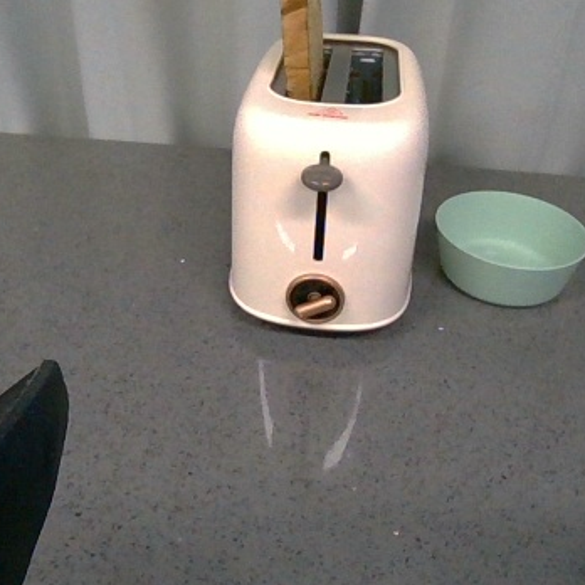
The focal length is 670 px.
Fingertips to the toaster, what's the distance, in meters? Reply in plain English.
The toaster sits 0.315 m from the gripper's fingertips.
